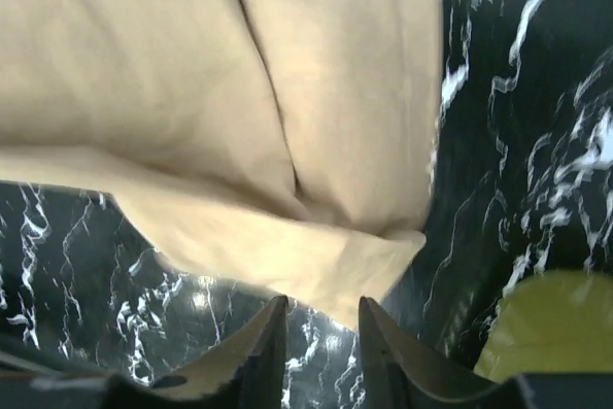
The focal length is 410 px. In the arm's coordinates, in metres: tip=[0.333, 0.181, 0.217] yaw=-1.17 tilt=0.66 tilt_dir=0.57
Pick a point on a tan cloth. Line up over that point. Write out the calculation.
Tan cloth: at (257, 133)
Going straight down, the gripper lands at: (349, 237)
Gap right in the image ≈ -0.068 m
Gap up in the image ≈ 0.071 m
Image right, in the arm's axes = (cos(yaw), sin(yaw)) = (cos(-1.17), sin(-1.17)) = (0.390, -0.921)
Image up, in the arm's axes = (-sin(yaw), cos(yaw)) = (0.921, 0.390)
Move = gap right × image right + gap up × image up = -0.068 × (0.390, -0.921) + 0.071 × (0.921, 0.390) = (0.039, 0.090) m
Target = tip + move = (0.333, 0.181) + (0.039, 0.090) = (0.372, 0.271) m
Distance to move = √(0.039² + 0.090²) = 0.098 m
Already lined up (within 0.02 m)? 0.098 ≥ 0.02, so no
